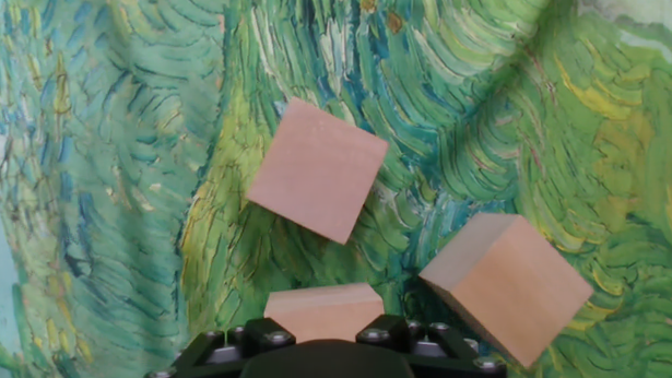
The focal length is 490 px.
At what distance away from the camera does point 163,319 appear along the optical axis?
0.297 metres

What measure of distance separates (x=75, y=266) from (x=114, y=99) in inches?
3.99

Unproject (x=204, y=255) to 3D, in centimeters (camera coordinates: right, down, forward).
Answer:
(-8.0, 4.1, 30.3)

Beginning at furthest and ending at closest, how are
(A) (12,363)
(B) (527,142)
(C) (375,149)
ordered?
1. (B) (527,142)
2. (A) (12,363)
3. (C) (375,149)

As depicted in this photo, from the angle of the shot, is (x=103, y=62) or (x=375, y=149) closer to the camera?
(x=375, y=149)

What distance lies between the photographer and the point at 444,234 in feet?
1.066

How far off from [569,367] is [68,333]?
31.7 cm

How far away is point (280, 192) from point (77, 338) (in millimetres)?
155

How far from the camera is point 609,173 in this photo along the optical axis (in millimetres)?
342

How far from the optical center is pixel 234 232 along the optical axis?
0.306m

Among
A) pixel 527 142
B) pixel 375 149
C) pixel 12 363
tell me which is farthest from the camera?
pixel 527 142

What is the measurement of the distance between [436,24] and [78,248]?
265 mm

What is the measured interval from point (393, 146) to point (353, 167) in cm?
7.1

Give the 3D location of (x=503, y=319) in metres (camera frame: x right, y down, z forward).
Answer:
(0.090, 0.070, 0.268)

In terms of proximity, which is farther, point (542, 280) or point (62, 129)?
point (62, 129)

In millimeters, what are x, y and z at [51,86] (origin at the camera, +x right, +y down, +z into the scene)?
(-169, -61, 295)

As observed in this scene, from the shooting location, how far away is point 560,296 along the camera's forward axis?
0.272 metres

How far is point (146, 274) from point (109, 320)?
1.32 inches

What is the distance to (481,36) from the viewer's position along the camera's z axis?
1.085ft

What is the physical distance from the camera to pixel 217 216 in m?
0.305

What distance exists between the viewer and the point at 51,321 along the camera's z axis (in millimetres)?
290

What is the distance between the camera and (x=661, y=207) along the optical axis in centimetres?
34.6
